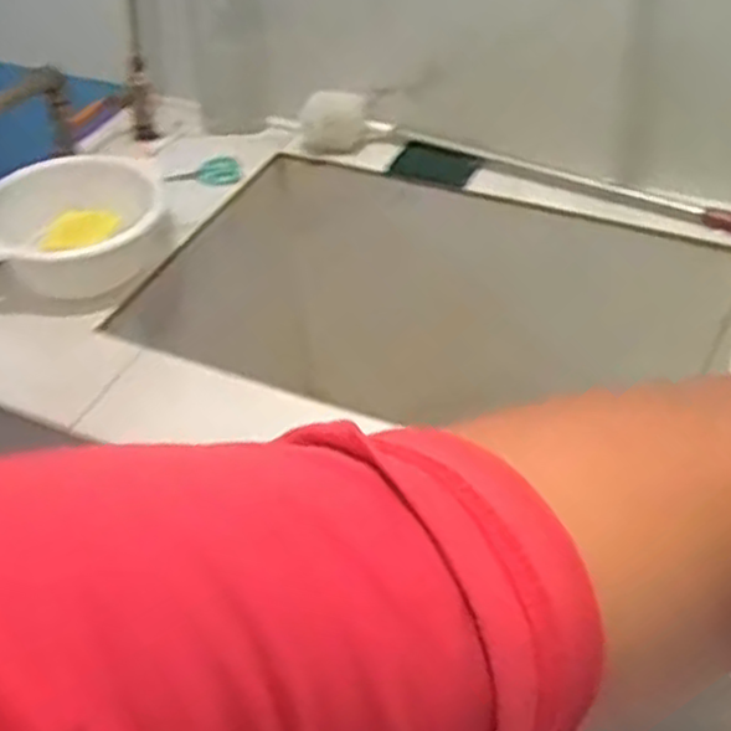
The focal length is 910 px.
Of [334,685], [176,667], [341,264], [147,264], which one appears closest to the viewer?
[176,667]

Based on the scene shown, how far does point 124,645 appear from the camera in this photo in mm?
160

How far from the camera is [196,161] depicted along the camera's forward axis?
1164 mm

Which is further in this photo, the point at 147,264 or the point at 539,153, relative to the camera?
the point at 539,153

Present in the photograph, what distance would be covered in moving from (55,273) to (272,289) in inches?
10.56

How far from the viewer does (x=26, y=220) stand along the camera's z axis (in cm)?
100.1

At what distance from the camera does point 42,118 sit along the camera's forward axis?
104.1 cm

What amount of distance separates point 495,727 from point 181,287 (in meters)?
0.907

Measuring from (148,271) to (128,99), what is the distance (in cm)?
37.5

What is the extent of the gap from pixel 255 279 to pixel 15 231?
0.915ft

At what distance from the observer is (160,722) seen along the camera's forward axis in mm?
163

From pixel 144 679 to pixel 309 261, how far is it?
0.940 meters

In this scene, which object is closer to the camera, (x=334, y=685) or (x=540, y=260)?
(x=334, y=685)

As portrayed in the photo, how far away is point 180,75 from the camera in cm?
121.4

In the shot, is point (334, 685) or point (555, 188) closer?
point (334, 685)

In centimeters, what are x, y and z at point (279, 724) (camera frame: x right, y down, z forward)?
(-1.7, 7.2, 18.1)

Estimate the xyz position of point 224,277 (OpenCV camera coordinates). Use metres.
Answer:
(-0.168, -0.104, 1.066)

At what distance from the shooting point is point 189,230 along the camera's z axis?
3.466ft

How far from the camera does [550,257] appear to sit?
107.1 cm

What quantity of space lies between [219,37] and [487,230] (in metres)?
0.454

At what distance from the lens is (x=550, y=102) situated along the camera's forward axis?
1167 mm

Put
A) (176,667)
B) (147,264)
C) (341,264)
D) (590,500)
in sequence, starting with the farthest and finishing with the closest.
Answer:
1. (341,264)
2. (147,264)
3. (590,500)
4. (176,667)

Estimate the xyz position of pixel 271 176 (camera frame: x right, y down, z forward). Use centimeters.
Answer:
(-12.1, -24.0, 115.8)
